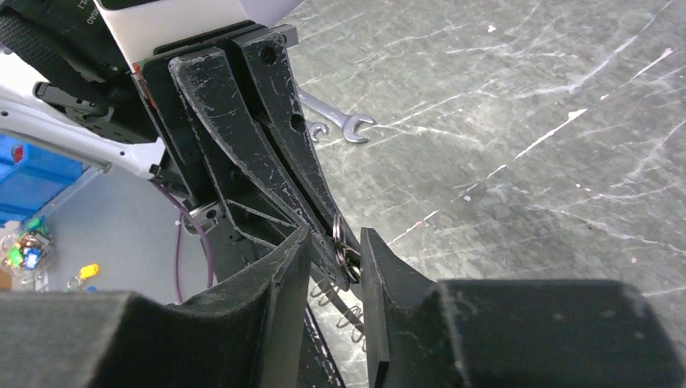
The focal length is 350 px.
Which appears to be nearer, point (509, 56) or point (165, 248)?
point (509, 56)

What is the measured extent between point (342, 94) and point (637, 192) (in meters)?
0.41

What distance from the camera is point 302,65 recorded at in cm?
62.7

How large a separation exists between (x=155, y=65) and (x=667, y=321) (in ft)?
1.52

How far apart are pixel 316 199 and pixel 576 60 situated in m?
0.45

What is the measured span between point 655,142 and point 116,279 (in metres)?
0.83

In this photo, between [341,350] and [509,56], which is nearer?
[341,350]

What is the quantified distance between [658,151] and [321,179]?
16.21 inches

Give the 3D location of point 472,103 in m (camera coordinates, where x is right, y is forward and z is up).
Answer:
(0.170, 0.481, 0.123)

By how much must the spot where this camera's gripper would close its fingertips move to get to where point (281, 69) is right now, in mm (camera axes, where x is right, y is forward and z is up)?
(-26, 12, 75)

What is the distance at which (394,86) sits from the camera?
53.9 cm

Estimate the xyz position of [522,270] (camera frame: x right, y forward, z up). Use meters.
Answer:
(0.195, 0.394, -0.088)

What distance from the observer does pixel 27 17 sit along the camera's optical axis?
166 millimetres

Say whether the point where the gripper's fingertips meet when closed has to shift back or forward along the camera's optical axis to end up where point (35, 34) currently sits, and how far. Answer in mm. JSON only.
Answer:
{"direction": "forward", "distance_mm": 24}

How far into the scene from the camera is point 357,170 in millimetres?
516

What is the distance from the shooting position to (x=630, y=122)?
39.9 centimetres

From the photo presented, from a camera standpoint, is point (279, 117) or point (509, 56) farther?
point (509, 56)

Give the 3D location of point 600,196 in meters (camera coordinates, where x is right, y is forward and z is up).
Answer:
(0.280, 0.387, -0.005)

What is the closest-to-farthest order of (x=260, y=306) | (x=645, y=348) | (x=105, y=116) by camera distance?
(x=645, y=348) → (x=260, y=306) → (x=105, y=116)

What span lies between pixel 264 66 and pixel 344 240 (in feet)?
0.29

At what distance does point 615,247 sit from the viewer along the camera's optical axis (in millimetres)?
368

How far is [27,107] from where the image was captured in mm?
365

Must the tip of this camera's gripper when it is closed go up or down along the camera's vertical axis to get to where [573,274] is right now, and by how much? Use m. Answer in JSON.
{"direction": "down", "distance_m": 0.070}

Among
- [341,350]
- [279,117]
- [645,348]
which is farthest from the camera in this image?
[341,350]

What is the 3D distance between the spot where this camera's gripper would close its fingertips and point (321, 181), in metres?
0.03

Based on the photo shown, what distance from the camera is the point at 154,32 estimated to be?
14.8 centimetres

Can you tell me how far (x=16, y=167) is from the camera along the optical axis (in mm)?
697
